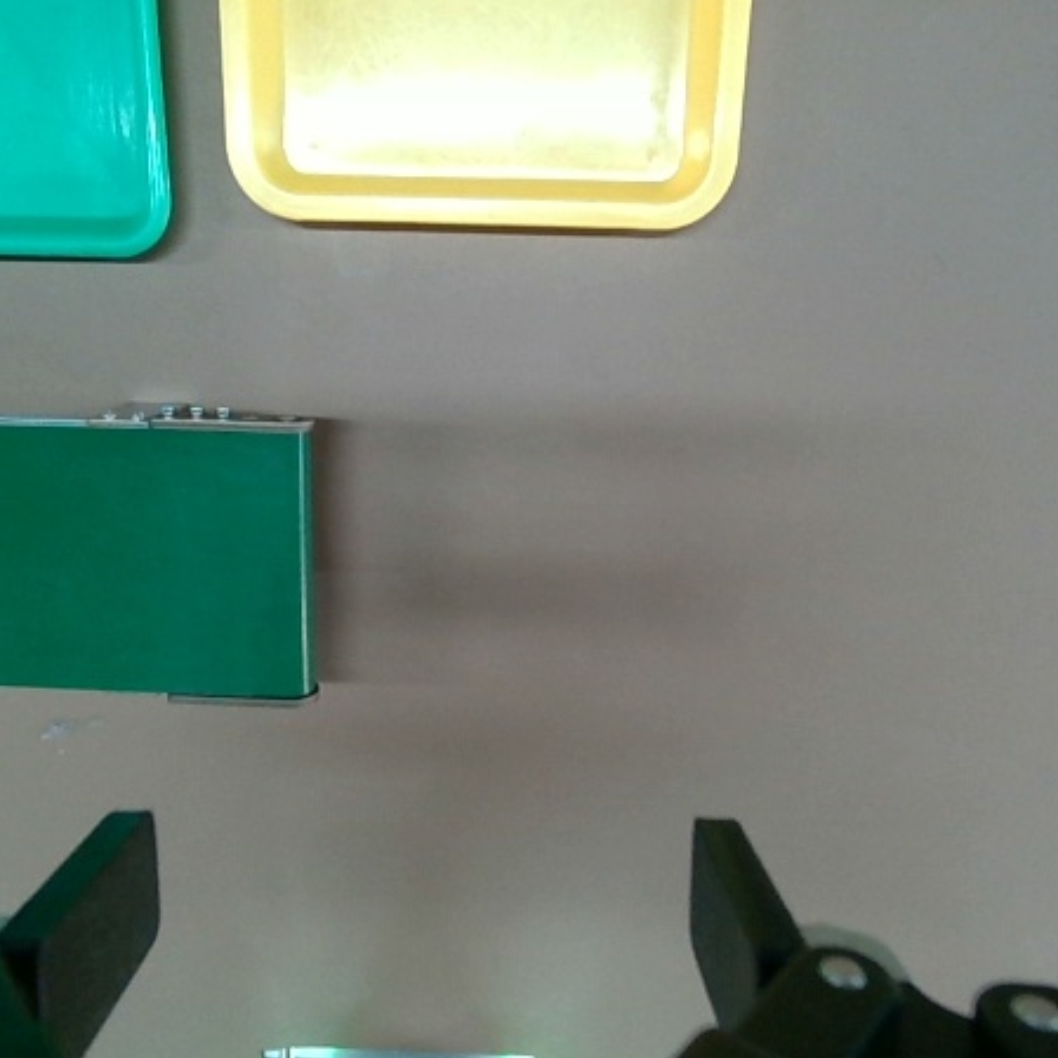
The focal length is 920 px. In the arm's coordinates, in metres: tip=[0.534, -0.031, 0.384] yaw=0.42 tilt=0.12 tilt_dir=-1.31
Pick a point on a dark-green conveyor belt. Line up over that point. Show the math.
Dark-green conveyor belt: at (20, 552)
Spot straight below the gripper: (480, 456)
Gap right in the picture: about -0.245 m
Gap up in the picture: about -0.037 m
Picture right, in the arm's axes = (cos(yaw), sin(yaw)) = (cos(0.42), sin(0.42)) = (0.913, 0.408)
Picture up, in the arm's axes = (-sin(yaw), cos(yaw)) = (-0.408, 0.913)
Move = gap right * picture right + gap up * picture up = -0.245 * (0.913, 0.408) + (-0.037) * (-0.408, 0.913) = (-0.209, -0.134) m
New position = tip + move = (0.534, -0.031) + (-0.209, -0.134) = (0.325, -0.165) m
Length of the move = sqrt((-0.209)^2 + (-0.134)^2) = 0.248 m
Lined up to begin with (within 0.02 m)? 0.248 >= 0.02, so no
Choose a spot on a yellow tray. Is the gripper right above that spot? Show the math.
Yellow tray: at (488, 81)
Spot straight below the gripper: (480, 456)
Gap right in the picture: about 0.008 m
Gap up in the picture: about 0.204 m
Picture right, in the arm's axes = (cos(yaw), sin(yaw)) = (cos(0.42), sin(0.42)) = (0.913, 0.408)
Picture up, in the arm's axes = (-sin(yaw), cos(yaw)) = (-0.408, 0.913)
Move = gap right * picture right + gap up * picture up = 0.008 * (0.913, 0.408) + 0.204 * (-0.408, 0.913) = (-0.076, 0.190) m
New position = tip + move = (0.534, -0.031) + (-0.076, 0.190) = (0.458, 0.159) m
Length of the move = sqrt((-0.076)^2 + 0.190^2) = 0.205 m
Lined up (within 0.02 m)? 0.205 >= 0.02, so no
